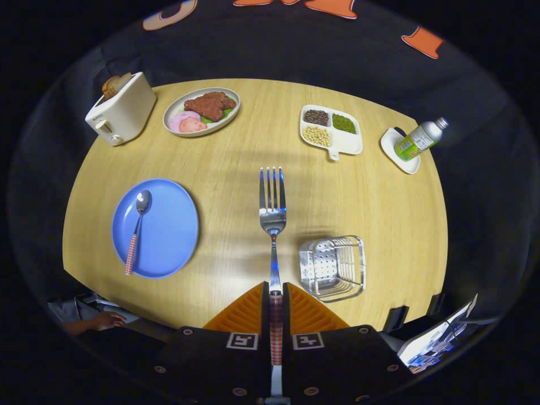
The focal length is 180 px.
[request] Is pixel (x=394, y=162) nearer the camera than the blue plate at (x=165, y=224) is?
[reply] no
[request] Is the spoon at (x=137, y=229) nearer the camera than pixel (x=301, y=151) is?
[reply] yes
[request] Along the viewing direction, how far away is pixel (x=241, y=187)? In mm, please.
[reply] The camera is 344mm from pixel (x=241, y=187).
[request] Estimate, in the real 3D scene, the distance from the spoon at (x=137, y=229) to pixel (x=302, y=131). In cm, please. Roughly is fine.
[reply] roughly 43cm
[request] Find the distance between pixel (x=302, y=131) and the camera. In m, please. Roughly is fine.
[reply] Approximately 0.39m.
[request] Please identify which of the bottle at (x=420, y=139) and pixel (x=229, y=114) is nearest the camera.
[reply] It looks like the bottle at (x=420, y=139) is nearer.
